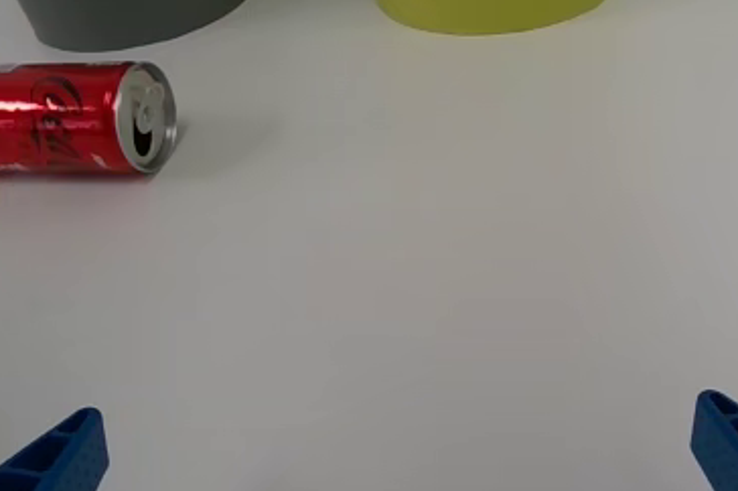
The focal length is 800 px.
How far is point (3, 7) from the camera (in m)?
0.605
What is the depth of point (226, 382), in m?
0.272
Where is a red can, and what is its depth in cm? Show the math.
Pixel: (118, 116)
Endpoints: (54, 63), (54, 171)
Size in the image = 171 − 63 = 108 px
Real size ≈ 5.1 cm
Depth = focal length × real size / size in the image = 800 × 5.1 / 108 = 37.8 cm
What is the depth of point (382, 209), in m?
0.341
